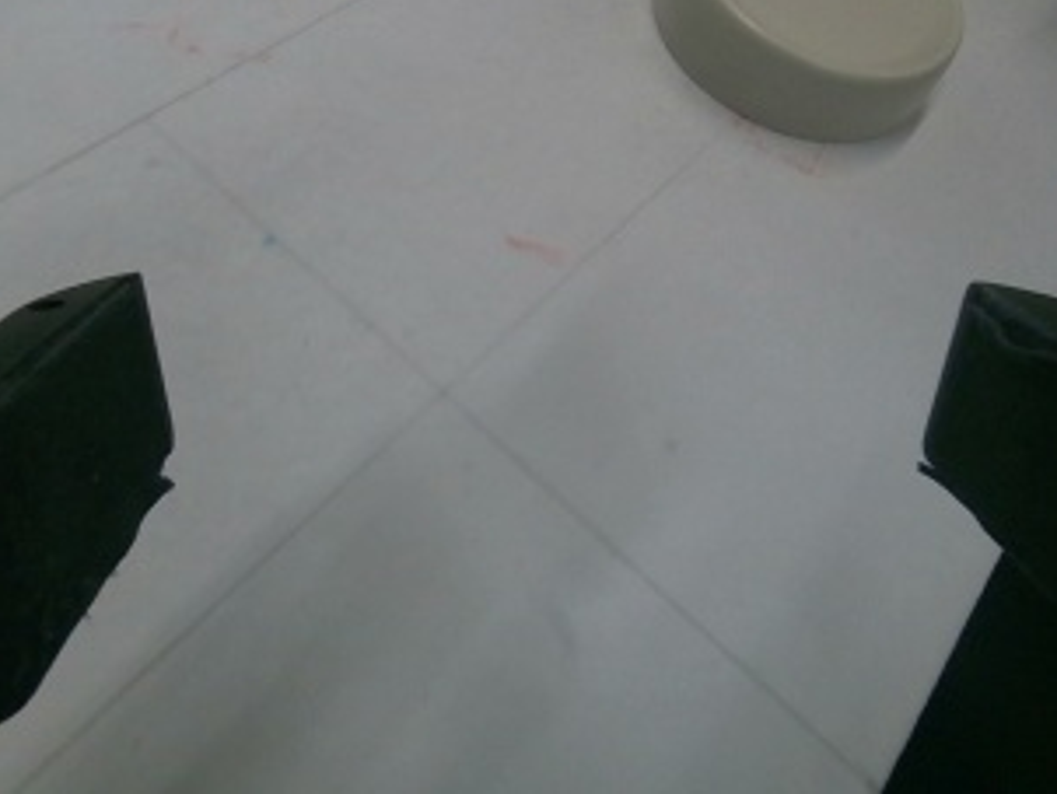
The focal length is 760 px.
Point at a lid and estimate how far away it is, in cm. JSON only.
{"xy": [810, 36], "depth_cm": 19.2}
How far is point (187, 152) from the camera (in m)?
0.166
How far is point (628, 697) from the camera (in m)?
0.134
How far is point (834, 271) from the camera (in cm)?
18.7
